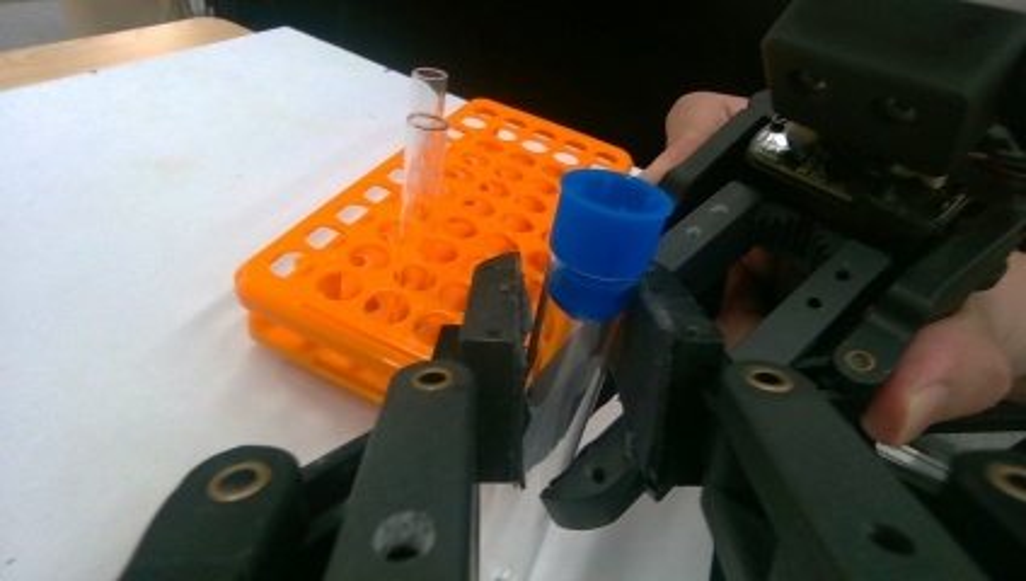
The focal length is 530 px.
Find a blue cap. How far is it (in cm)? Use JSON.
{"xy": [608, 272], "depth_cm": 8.3}
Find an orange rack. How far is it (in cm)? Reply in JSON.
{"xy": [347, 320], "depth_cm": 20.0}
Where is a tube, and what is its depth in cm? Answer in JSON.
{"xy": [581, 243], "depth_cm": 8.2}
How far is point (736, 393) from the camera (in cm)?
6.6
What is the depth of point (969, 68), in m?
0.089
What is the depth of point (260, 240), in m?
0.293
